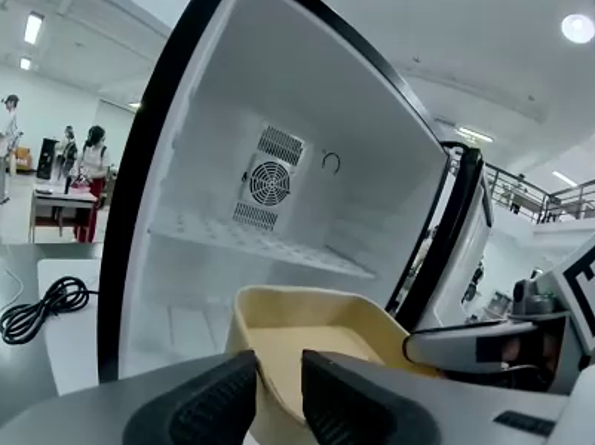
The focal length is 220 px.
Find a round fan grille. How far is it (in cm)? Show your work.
Location: (270, 178)
Opposite edges: (269, 162), (269, 205)
Size in the image = 205 - 162 = 43 px
Physical size ≈ 8.0 cm
Distance = focal length * physical size / size in the image = 220 * 8.0 / 43 = 40.9 cm
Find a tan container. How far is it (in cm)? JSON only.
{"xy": [278, 322], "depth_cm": 17.7}
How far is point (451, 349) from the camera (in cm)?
13.3
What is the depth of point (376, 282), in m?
0.379
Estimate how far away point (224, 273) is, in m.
0.435
